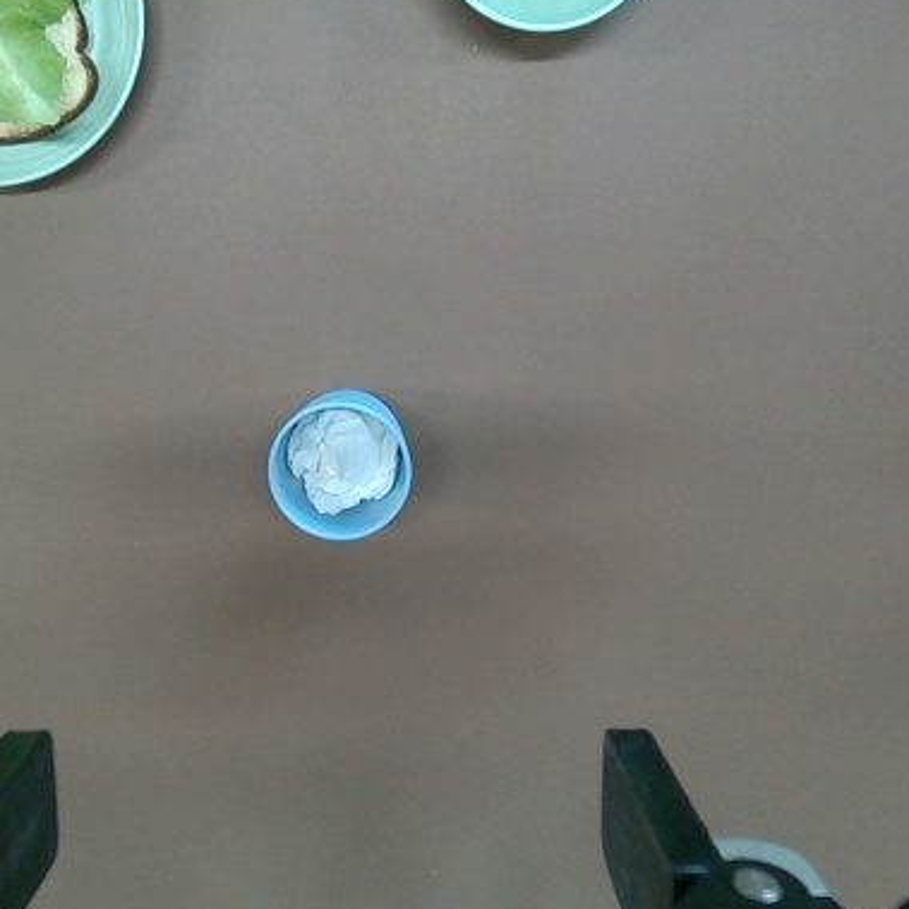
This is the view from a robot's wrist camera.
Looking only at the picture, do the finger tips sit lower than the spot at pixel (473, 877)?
No.
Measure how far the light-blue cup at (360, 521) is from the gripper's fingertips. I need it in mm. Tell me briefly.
Around 385 mm, I'd say.
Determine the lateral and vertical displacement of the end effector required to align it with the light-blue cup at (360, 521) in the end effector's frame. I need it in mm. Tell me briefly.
Go 8 mm to the left and 44 mm down.
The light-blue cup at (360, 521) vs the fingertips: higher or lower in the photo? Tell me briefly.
In the photo, the light-blue cup at (360, 521) appears higher than the fingertips.
